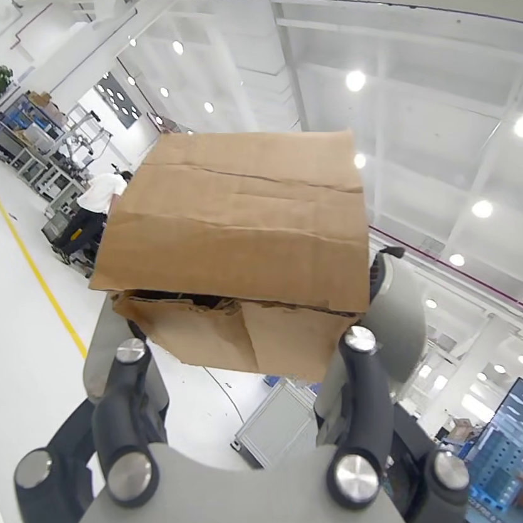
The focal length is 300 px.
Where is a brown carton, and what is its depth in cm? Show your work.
Position in the image: (246, 233)
Opposite edges: (97, 256), (369, 256)
Size in pixels = 369 - 97 = 272 px
Physical size: about 7.6 cm
Depth = focal length * physical size / size in pixels = 300 * 7.6 / 272 = 8.4 cm
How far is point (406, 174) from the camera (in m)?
3.931
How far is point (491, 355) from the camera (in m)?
4.542
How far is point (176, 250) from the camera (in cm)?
8.5
